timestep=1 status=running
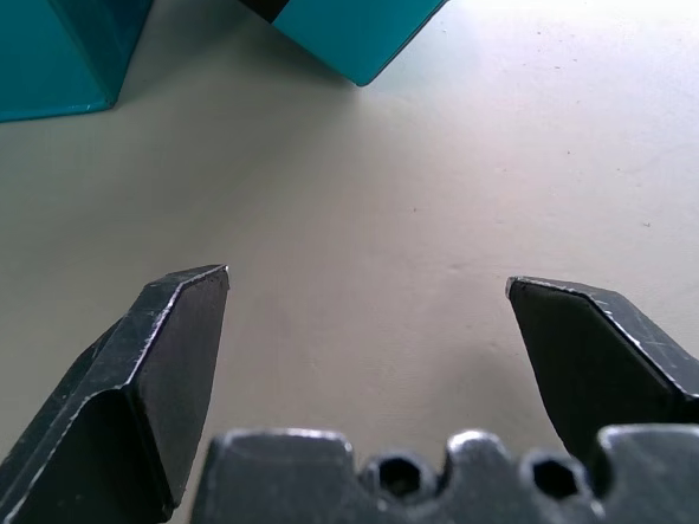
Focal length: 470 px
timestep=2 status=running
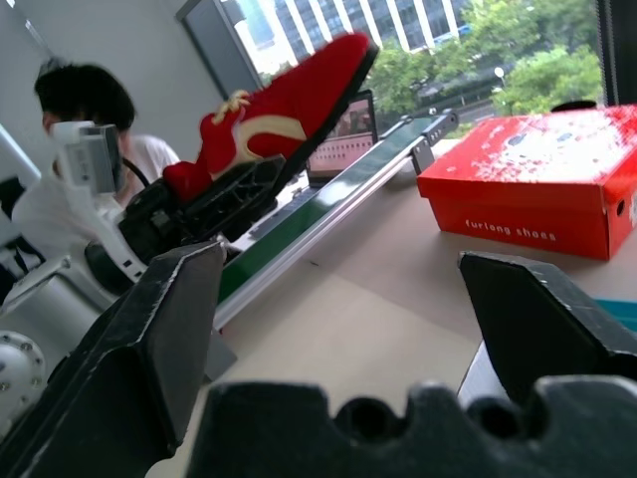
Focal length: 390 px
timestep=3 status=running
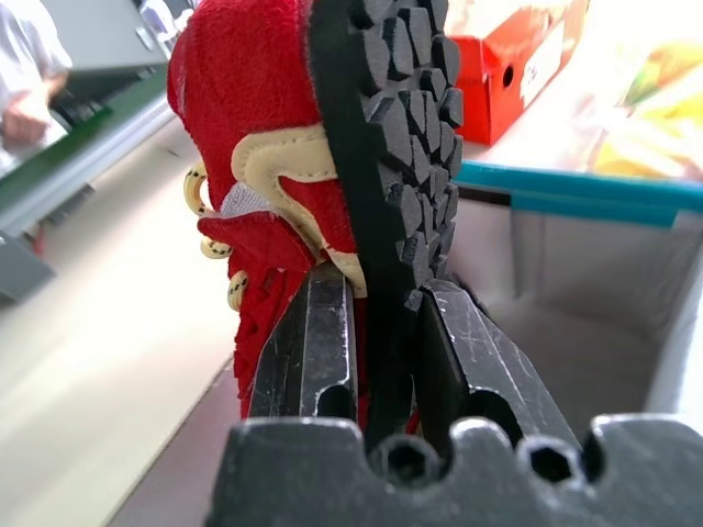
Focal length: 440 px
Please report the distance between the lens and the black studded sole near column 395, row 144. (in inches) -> approx. 2.7 inches
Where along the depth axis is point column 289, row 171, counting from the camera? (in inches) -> approx. 3.0 inches
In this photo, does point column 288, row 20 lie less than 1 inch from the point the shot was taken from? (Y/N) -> N
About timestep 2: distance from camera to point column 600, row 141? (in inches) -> approx. 11.2 inches
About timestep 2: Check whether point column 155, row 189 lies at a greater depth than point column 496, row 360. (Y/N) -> Y
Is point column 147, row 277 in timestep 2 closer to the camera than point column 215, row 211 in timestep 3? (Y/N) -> Y
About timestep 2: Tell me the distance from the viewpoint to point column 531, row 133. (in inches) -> approx. 13.7 inches
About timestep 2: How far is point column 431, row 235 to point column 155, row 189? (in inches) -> approx. 11.1 inches
